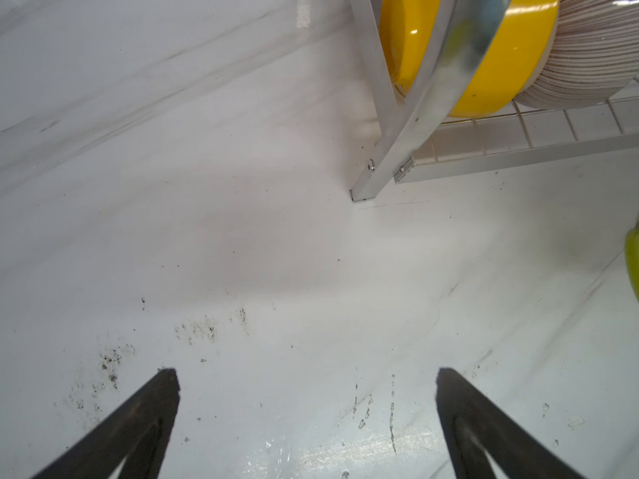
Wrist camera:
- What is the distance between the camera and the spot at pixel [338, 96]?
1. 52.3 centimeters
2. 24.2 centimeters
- 2. 24.2 centimeters
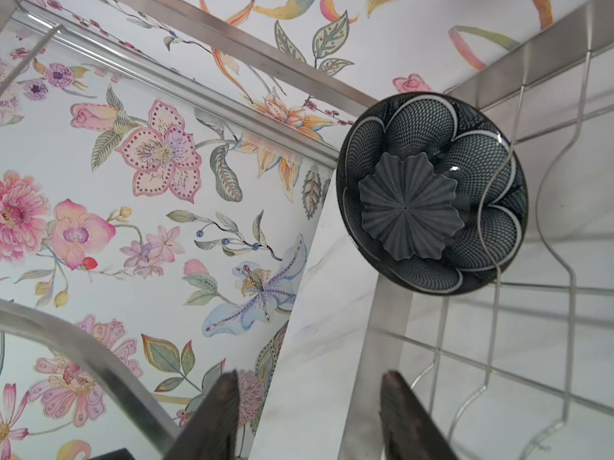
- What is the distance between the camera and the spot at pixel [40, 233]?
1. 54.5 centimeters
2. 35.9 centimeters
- 1. 54.5 centimeters
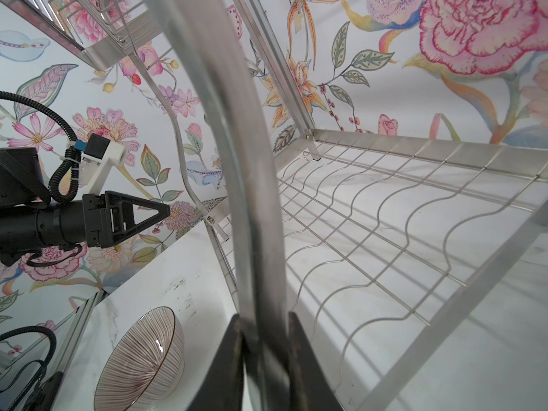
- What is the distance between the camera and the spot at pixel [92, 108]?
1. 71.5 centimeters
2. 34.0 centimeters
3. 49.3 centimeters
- 3. 49.3 centimeters
